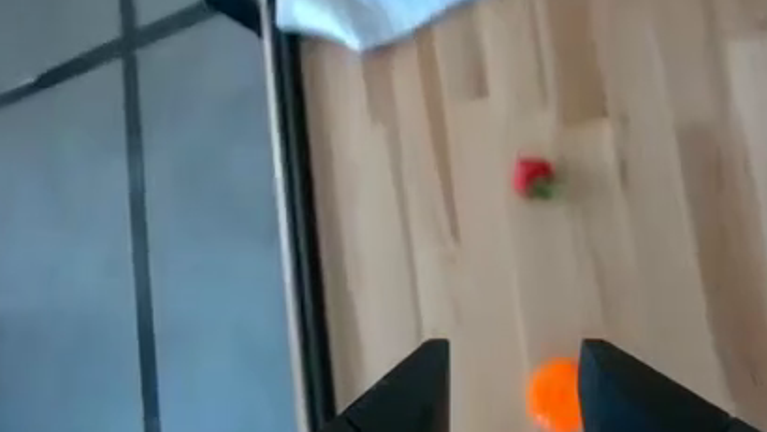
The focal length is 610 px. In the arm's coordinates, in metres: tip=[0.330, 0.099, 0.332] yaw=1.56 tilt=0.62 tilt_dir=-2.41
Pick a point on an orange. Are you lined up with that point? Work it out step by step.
Orange: at (554, 408)
Where the gripper would land if lowered vertically: (704, 336)
Error right in the picture ≈ -0.100 m
Error up in the picture ≈ -0.051 m
Picture right, in the arm's axes = (cos(yaw), sin(yaw)) = (cos(1.56), sin(1.56)) = (0.011, 1.000)
Picture up, in the arm's axes = (-sin(yaw), cos(yaw)) = (-1.000, 0.011)
Move = error right * picture right + error up * picture up = -0.100 * (0.011, 1.000) + (-0.051) * (-1.000, 0.011) = (0.050, -0.101) m
Goal = tip + move = (0.330, 0.099) + (0.050, -0.101) = (0.380, -0.002) m
Length of the move = sqrt(0.050^2 + (-0.101)^2) = 0.113 m
Lined up (within 0.02 m)? 0.113 >= 0.02, so no
